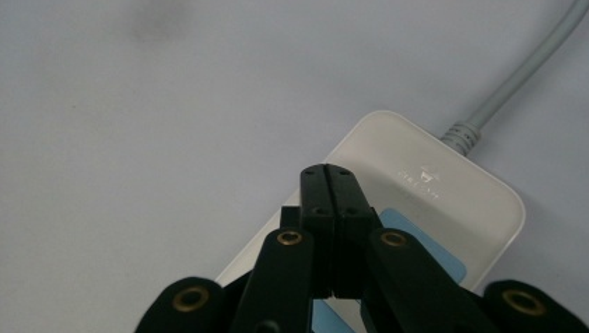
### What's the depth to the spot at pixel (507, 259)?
12.6 cm

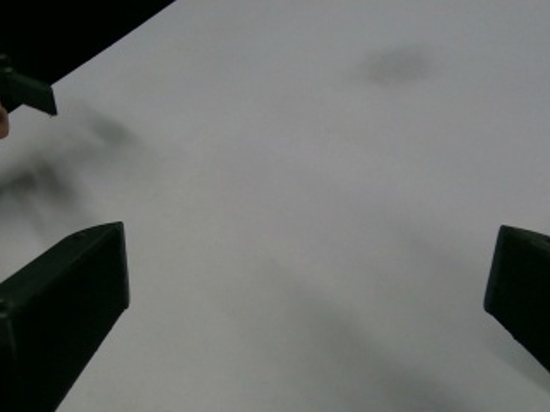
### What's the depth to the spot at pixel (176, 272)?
25.0 cm

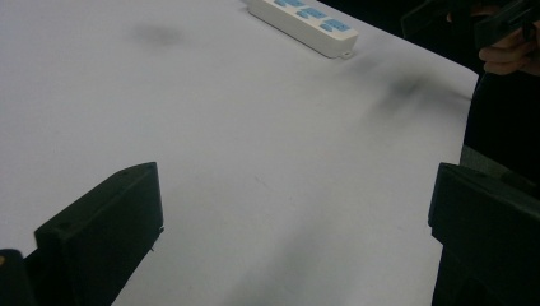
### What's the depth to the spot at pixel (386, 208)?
21.4 cm

